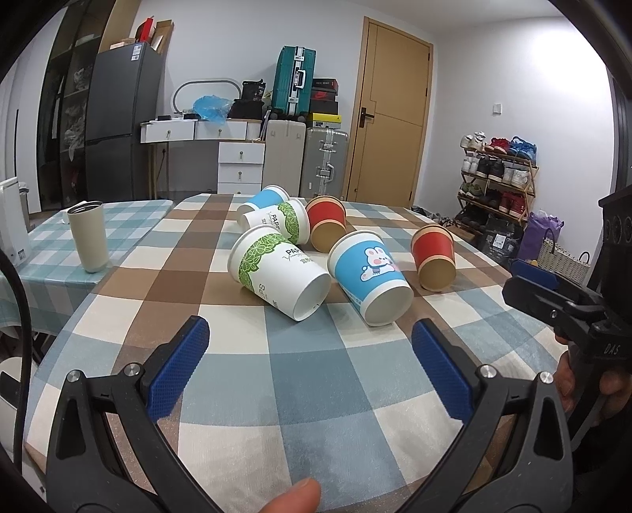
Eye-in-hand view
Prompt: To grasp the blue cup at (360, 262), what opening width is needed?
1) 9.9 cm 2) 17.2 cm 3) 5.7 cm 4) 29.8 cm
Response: 3

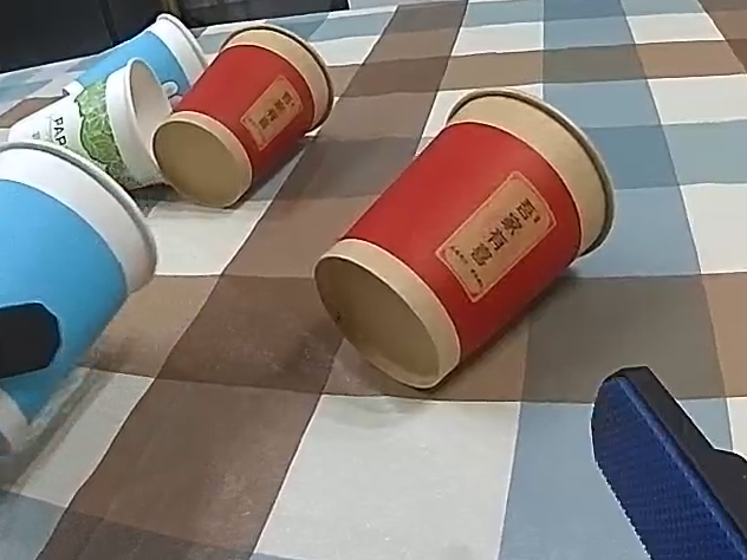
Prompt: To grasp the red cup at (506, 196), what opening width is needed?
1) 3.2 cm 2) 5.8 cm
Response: 2

